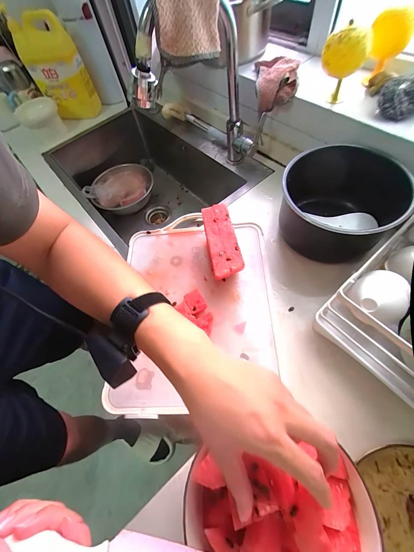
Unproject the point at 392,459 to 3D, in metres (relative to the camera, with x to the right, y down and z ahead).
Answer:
(0.258, 0.256, 0.328)

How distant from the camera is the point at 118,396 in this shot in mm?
396

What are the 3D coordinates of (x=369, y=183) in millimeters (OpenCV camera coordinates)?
(342, -196, 497)

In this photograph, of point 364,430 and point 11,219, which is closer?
point 11,219

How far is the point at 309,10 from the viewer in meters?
0.589

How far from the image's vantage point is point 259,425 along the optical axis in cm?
19.3

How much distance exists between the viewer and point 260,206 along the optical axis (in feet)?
1.971

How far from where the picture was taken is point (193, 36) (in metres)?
0.408

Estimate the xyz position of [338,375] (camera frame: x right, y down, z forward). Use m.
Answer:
(0.216, 0.165, 0.388)

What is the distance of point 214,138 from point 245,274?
501 millimetres

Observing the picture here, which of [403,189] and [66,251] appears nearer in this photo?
[66,251]

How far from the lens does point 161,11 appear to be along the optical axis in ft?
1.244

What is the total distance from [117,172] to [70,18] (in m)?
0.476

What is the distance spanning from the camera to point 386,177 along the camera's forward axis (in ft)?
1.568

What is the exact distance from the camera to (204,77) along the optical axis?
688mm

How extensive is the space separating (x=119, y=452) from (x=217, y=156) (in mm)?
1231

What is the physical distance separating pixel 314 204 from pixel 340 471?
51.1 cm

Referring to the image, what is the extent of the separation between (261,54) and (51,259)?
2.365ft

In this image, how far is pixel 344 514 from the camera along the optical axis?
0.243 m

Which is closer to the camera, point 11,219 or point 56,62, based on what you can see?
point 11,219

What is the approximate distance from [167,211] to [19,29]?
698mm

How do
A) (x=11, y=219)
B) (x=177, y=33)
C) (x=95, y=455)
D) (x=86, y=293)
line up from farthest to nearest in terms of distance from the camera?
(x=95, y=455) → (x=177, y=33) → (x=86, y=293) → (x=11, y=219)

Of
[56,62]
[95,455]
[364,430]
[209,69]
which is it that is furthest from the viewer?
[95,455]
